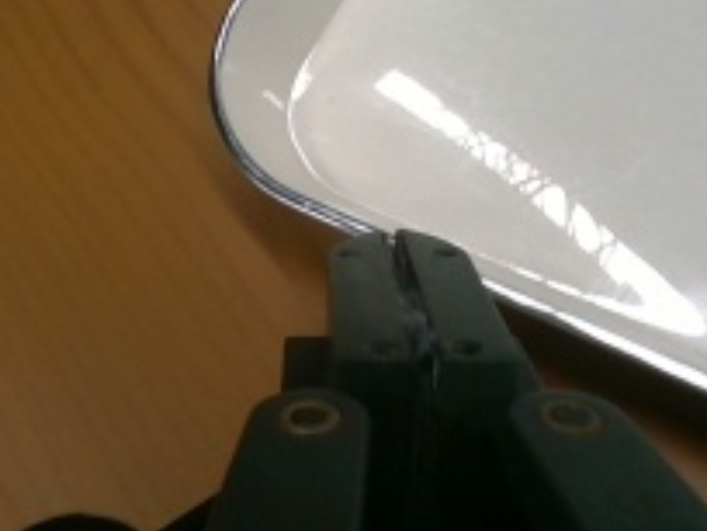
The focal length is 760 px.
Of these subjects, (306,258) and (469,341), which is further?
(306,258)

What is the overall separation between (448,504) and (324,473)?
0.02m

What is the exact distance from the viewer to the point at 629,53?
0.13m

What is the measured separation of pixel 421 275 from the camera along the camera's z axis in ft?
0.29

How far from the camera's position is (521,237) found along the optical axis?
12.3 cm

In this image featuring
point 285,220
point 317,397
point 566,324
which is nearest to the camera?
point 317,397

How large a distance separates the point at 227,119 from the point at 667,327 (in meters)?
0.09

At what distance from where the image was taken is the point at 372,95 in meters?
0.14

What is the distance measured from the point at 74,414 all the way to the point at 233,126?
0.198 ft

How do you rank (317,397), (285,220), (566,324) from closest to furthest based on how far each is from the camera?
(317,397) < (566,324) < (285,220)

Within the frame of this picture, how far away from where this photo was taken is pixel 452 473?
7.5 cm

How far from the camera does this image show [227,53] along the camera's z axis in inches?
5.75

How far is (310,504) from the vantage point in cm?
5.8

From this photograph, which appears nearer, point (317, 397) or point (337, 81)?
point (317, 397)

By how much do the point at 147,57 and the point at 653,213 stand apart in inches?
4.09

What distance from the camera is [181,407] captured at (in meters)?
0.13

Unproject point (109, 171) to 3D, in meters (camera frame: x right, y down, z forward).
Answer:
(-0.049, -0.019, 0.149)

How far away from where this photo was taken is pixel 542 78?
0.433ft

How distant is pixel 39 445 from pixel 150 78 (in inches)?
2.98

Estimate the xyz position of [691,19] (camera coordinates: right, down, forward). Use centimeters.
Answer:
(5.7, -4.2, 12.9)

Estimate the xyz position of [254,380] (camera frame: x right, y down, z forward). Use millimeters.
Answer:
(-17, 19, 127)

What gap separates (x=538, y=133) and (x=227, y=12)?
2.77 inches

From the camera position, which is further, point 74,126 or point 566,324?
point 74,126
